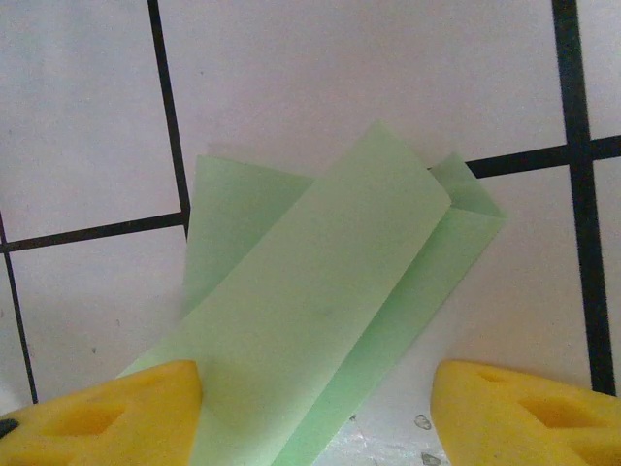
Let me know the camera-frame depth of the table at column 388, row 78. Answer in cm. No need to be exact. 9 cm.
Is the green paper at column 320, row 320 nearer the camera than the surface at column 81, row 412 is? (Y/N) N.
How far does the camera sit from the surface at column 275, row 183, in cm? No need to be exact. 10 cm.
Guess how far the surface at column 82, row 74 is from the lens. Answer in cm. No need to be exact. 13 cm.
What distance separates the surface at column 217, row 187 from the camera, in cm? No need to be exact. 11 cm.
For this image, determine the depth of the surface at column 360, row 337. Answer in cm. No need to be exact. 10 cm.
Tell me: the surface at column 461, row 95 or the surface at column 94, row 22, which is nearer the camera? The surface at column 461, row 95.
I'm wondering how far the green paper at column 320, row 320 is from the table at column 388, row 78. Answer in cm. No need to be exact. 6 cm.
